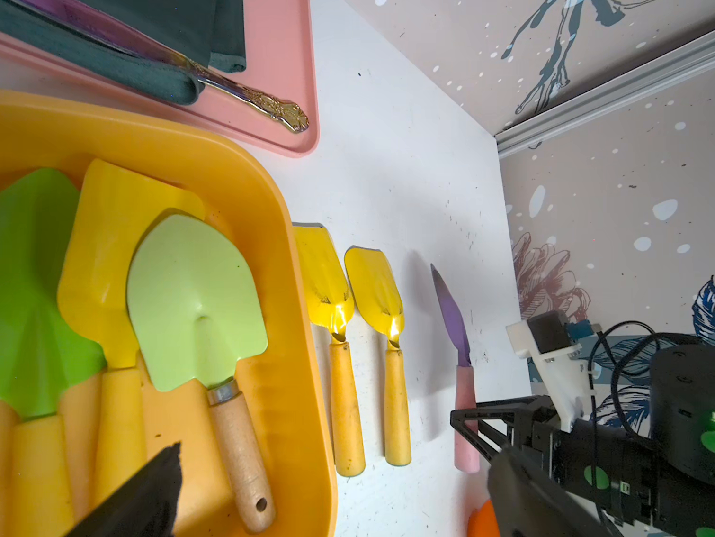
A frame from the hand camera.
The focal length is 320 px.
Moving straight along its axis, the tool tip reaches the level of the yellow shovel at pixel (378, 299) after 21 cm.
To reach the purple shovel at pixel (466, 455), the hand has to go right.
Compared with the jaws, the yellow shovel at pixel (378, 299) is off to the right.
